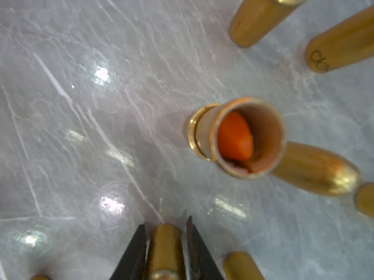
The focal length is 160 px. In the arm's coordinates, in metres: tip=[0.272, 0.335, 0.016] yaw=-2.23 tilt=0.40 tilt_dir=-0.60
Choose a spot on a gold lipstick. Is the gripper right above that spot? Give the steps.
Gold lipstick: pixel (165, 250)
Going straight down, the gripper lands at: (168, 233)
Gap right in the image ≈ -0.002 m
Gap up in the image ≈ 0.004 m
Image right, in the arm's axes = (cos(yaw), sin(yaw)) = (cos(-2.23), sin(-2.23)) = (-0.612, -0.790)
Image up, in the arm's axes = (-sin(yaw), cos(yaw)) = (0.790, -0.612)
Move = gap right · image right + gap up · image up = -0.002 · (-0.612, -0.790) + 0.004 · (0.790, -0.612) = (0.004, -0.001) m
Goal = tip + move = (0.272, 0.335) + (0.004, -0.001) = (0.276, 0.334) m
Distance to move = √(0.004² + (-0.001)²) = 0.004 m
Lined up (within 0.02 m)? 0.004 < 0.02, so yes
